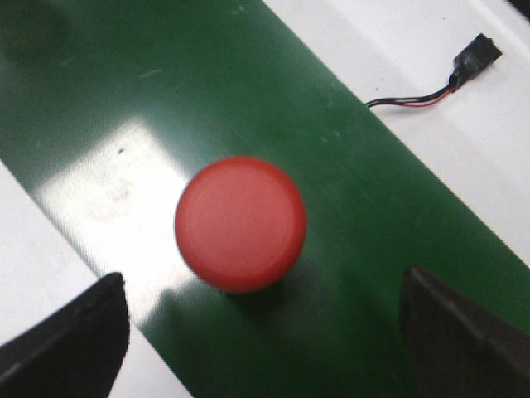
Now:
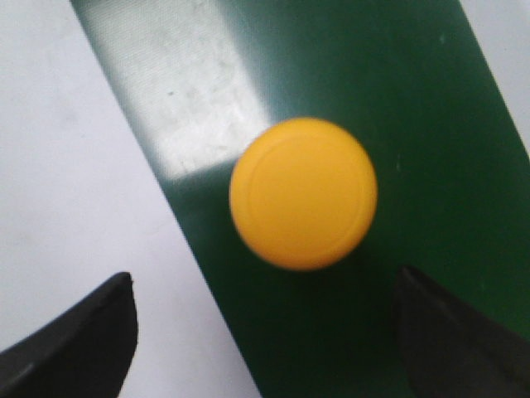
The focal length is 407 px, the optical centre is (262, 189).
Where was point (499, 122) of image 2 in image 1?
[501, 248]
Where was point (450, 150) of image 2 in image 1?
[471, 286]
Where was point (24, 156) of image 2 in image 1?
out of view
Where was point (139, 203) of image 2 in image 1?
out of view
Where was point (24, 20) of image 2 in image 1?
[22, 262]
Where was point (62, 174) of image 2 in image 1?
out of view
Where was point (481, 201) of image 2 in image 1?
[517, 326]
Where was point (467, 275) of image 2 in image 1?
out of view
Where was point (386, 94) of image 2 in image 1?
[395, 252]
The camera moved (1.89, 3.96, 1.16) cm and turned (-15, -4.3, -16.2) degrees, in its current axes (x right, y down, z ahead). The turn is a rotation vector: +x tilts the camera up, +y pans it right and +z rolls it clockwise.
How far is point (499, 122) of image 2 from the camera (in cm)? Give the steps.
Same point in image 1: (501, 248)
Lens distortion: small
Without the rotation = (501, 248) rotated by (15, 4.3, 16.2) degrees = (525, 213)
Parallax in y = 213 - 122 = 91 px
Pixels from centre = 213 - 189 = 24 px
Depth = (focal length · move down - pixels from centre · move ahead) / parallax = (407 · 3.96 - 24 · 1.16) / 91 = (1611.72 - 27.84) / 91 = 1583.88 / 91 = 17.4 cm
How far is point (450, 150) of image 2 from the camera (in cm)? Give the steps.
Same point in image 1: (471, 286)
Lens distortion: small
Without the rotation = (471, 286) rotated by (15, 4.3, 16.2) degrees = (479, 239)
Parallax in y = 239 - 150 = 89 px
Pixels from centre = 239 - 189 = 50 px
Depth = (focal length · move down - pixels from centre · move ahead) / parallax = (407 · 3.96 - 50 · 1.16) / 89 = (1611.72 - 58) / 89 = 1553.72 / 89 = 17.5 cm
